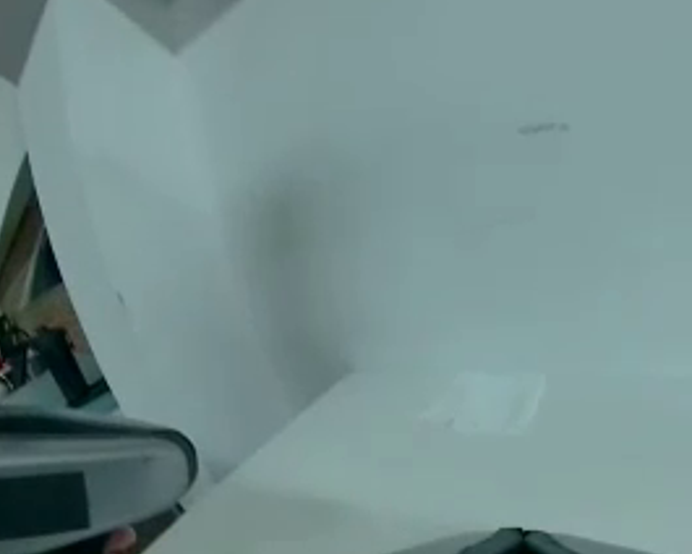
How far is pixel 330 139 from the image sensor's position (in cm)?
50.7

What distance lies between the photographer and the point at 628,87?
270 millimetres

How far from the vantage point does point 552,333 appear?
1.261ft

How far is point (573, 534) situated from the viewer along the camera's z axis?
21.1cm

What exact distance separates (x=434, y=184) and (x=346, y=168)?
0.403 feet

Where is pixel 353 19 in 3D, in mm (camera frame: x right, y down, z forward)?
(-12, -287, 437)

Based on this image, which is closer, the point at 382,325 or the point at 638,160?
the point at 638,160

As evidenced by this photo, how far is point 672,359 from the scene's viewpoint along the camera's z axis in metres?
0.297

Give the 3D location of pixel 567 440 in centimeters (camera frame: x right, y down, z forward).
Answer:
(19.0, 15.0, 29.7)

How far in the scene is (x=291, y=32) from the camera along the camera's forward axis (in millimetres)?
501

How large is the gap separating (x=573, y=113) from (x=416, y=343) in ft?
1.107

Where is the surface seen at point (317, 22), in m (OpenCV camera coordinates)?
(-0.055, -0.299, 0.470)

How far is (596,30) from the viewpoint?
275 mm

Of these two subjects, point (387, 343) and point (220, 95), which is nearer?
point (387, 343)

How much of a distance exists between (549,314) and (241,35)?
0.555 m

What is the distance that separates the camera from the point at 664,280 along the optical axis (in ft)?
0.943

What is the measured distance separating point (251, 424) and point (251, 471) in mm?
285

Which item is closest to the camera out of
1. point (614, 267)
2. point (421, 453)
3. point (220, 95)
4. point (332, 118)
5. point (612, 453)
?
point (612, 453)

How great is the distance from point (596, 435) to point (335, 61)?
1.628 ft

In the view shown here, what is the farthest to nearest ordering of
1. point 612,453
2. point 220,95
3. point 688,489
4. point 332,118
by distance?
point 220,95, point 332,118, point 612,453, point 688,489

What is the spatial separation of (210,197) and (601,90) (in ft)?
1.994

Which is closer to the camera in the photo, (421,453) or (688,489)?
(688,489)

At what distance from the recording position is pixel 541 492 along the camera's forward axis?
0.858 ft
